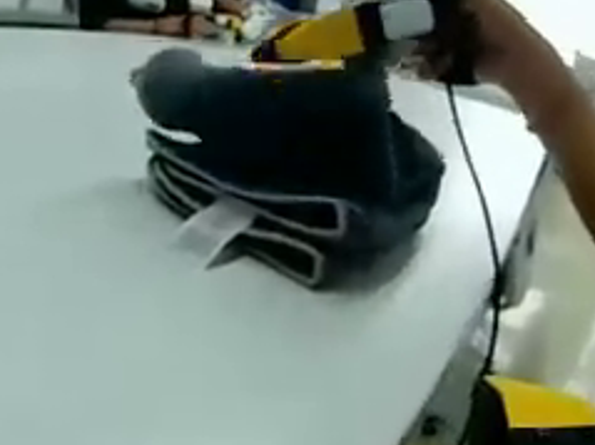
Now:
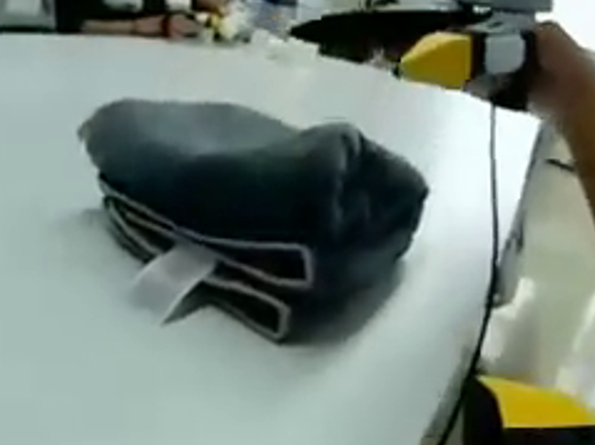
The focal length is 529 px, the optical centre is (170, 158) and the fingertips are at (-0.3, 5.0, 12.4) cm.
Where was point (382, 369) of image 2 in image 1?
[404, 321]
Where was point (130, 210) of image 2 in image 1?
[174, 167]
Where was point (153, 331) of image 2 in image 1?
[195, 277]
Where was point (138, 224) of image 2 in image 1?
[181, 181]
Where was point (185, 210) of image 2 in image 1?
[227, 163]
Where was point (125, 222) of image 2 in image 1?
[169, 179]
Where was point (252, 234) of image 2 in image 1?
[288, 189]
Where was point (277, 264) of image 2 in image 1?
[311, 216]
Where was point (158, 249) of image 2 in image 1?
[199, 204]
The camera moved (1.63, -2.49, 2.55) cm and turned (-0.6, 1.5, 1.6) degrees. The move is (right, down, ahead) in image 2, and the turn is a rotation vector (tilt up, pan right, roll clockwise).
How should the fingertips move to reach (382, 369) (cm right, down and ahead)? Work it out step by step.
Match in image 1: (404, 321)
Lens distortion: too large to triangulate
Depth by eye ≈ 23.2 cm
Right of the camera ≈ 10.5 cm
Down from the camera ≈ 10.4 cm
From the fingertips = (right, down, depth) - fingertips = (10.5, 10.4, 23.2) - (-0.3, 5.0, 12.4) = (10.8, 5.4, 10.8) cm
Between the fingers? no
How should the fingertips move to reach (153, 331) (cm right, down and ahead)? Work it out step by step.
Match in image 1: (195, 277)
Lens distortion: too large to triangulate
Depth by eye ≈ 24.3 cm
Right of the camera ≈ -0.8 cm
Down from the camera ≈ 8.3 cm
From the fingertips = (right, down, depth) - fingertips = (-0.8, 8.3, 24.3) - (-0.3, 5.0, 12.4) = (-0.5, 3.3, 11.9) cm
Between the fingers? no
